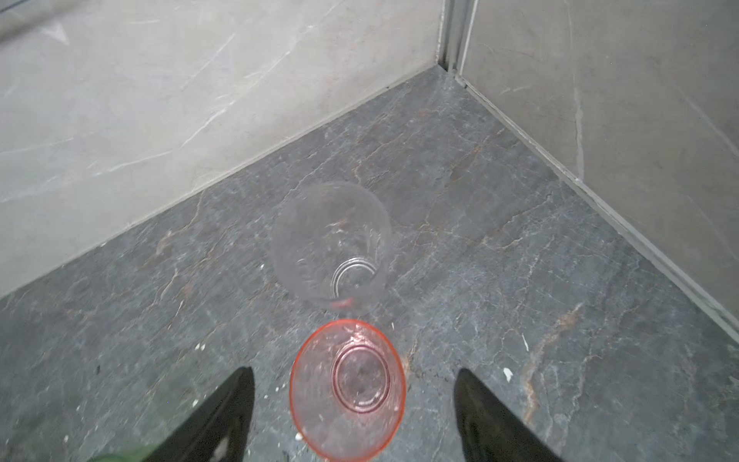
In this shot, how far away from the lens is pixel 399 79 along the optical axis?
435 millimetres

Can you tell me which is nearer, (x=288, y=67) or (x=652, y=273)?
(x=652, y=273)

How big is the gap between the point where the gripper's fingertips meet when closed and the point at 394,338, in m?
0.193

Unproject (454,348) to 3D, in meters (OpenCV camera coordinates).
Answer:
(0.103, 0.111, 0.261)

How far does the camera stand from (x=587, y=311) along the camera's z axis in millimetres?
255

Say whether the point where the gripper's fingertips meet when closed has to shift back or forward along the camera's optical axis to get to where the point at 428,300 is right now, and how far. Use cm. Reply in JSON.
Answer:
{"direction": "forward", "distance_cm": 18.9}

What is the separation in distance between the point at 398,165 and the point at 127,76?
1.069 ft

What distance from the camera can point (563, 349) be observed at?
246 millimetres

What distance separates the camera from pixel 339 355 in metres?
0.271

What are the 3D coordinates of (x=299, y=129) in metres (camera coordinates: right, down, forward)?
(-0.087, -0.154, 0.419)

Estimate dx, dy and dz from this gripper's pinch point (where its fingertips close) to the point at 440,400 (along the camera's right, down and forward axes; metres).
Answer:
(0.085, 0.101, 0.151)

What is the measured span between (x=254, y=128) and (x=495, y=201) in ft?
1.147

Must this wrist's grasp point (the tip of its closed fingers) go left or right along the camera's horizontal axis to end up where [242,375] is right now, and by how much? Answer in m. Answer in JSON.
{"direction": "left", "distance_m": 0.036}

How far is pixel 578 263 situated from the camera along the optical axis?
0.273 m

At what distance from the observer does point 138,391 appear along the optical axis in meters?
0.295

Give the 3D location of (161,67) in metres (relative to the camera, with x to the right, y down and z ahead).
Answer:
(-0.214, -0.172, 0.289)

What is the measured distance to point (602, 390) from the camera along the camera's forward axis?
0.753ft

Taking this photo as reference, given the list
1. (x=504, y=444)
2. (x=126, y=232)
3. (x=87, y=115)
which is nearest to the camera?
(x=504, y=444)

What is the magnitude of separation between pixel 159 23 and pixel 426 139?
0.328m

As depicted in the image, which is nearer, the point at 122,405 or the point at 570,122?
the point at 122,405

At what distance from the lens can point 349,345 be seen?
27.4cm

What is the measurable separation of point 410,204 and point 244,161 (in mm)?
267

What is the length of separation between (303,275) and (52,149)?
0.318 m

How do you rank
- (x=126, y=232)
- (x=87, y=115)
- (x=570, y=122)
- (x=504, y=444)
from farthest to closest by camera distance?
1. (x=126, y=232)
2. (x=570, y=122)
3. (x=87, y=115)
4. (x=504, y=444)

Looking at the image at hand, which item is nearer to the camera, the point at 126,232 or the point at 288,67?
the point at 288,67

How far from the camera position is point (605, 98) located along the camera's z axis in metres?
0.290

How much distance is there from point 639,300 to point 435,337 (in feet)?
0.653
